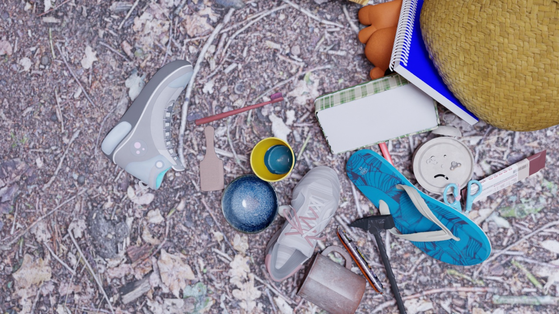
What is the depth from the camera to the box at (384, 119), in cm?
72.3
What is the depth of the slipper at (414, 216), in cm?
72.5
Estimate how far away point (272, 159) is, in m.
0.714
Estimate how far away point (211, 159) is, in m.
0.824
